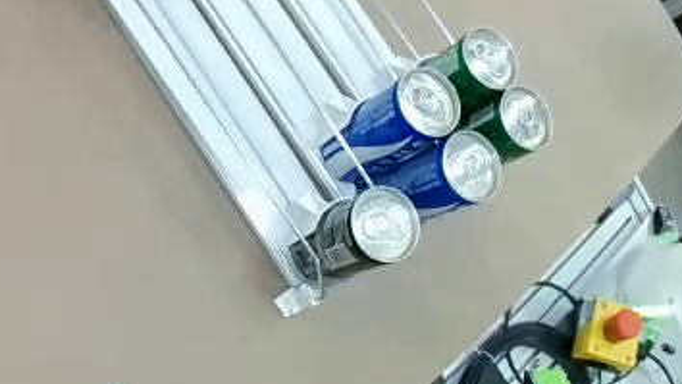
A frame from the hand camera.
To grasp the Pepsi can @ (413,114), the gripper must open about 0.05 meters.
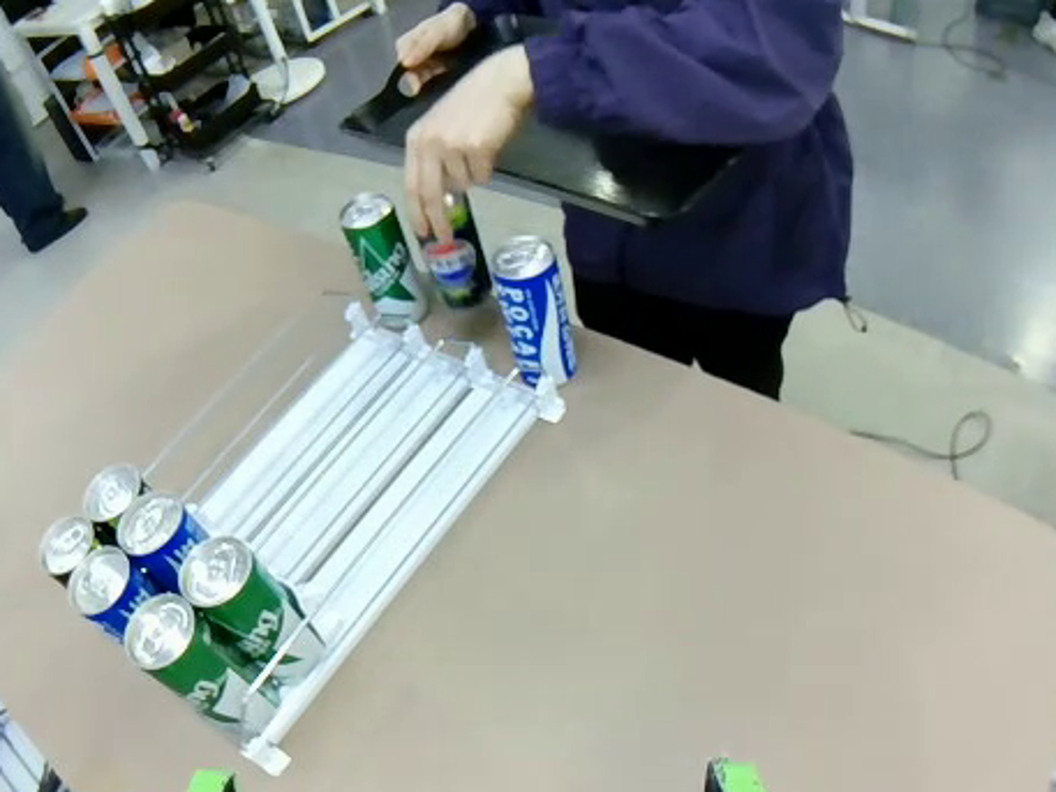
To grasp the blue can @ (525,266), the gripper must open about 0.05 meters.
